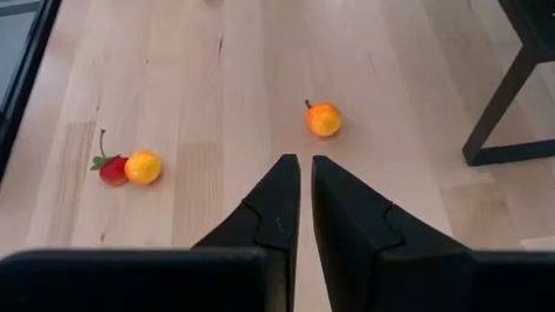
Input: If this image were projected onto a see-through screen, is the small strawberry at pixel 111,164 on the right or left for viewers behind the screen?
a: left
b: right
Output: b
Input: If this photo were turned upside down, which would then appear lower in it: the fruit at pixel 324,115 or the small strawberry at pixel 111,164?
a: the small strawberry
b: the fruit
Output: b
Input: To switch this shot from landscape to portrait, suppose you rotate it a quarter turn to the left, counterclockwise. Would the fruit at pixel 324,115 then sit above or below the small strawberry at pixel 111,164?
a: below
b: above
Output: b
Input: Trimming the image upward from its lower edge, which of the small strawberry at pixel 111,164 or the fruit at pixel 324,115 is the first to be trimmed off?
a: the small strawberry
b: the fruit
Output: a
